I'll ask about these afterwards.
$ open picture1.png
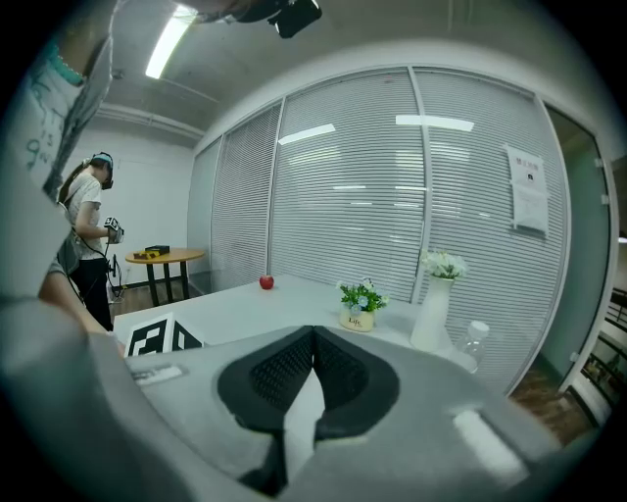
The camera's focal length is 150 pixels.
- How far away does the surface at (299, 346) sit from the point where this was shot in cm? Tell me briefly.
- About 8.7 centimetres from the camera.
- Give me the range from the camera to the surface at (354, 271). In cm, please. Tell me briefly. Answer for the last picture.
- Approximately 90.8 centimetres.
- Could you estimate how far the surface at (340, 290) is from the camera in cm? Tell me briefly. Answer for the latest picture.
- Roughly 89.2 centimetres from the viewpoint.
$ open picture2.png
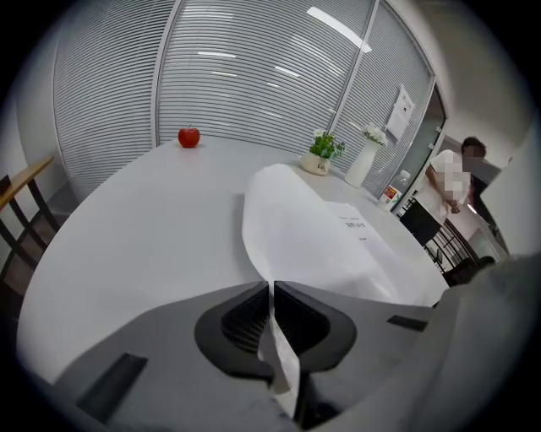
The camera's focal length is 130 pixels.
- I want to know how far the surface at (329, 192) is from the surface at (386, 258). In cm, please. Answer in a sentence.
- My estimate is 24.8 centimetres.
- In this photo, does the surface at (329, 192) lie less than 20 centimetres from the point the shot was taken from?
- No
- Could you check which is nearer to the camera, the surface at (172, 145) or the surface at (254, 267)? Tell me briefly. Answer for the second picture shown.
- The surface at (254, 267), by the look of it.
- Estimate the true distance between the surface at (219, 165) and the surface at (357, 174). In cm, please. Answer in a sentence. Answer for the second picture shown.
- The distance is about 61.4 centimetres.
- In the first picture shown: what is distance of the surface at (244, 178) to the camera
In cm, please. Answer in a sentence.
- It's about 135.6 centimetres away.
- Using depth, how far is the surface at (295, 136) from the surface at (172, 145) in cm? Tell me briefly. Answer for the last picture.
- Around 72.1 centimetres.
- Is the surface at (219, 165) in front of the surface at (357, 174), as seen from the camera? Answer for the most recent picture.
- Yes
